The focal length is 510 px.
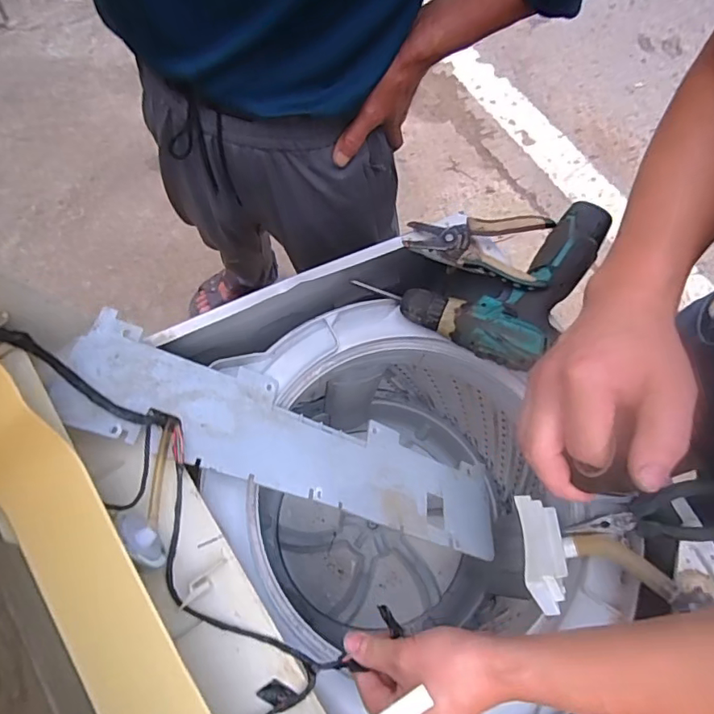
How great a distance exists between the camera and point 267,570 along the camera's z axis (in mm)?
513

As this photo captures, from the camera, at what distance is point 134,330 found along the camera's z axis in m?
0.500

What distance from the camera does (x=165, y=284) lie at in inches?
57.70

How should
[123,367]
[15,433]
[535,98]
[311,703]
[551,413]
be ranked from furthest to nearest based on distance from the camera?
[535,98], [123,367], [311,703], [15,433], [551,413]

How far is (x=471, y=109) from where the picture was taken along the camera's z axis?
70.27 inches

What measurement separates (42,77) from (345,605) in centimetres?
200.3

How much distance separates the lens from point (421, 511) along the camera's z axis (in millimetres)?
578

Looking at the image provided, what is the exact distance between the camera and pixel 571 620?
0.501 m

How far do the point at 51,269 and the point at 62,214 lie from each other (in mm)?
203

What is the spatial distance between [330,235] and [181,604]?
0.431m

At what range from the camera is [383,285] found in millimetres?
712

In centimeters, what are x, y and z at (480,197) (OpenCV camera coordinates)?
(39.8, -51.2, 165.4)

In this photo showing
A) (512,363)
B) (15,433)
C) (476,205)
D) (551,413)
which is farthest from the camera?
(476,205)

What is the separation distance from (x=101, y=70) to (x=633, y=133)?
183.2 centimetres

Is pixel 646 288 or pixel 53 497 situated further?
pixel 53 497

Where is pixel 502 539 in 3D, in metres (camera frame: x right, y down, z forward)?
(0.228, 0.286, 0.806)

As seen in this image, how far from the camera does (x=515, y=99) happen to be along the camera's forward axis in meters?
1.793

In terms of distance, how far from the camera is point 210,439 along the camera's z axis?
1.594 ft

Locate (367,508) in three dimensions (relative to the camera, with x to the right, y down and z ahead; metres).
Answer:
(0.011, 0.159, 0.543)

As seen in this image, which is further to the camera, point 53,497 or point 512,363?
point 512,363

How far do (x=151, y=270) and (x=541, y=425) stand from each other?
140.6 cm

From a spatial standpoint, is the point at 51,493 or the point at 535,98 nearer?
the point at 51,493

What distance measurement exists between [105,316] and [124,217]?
1219mm
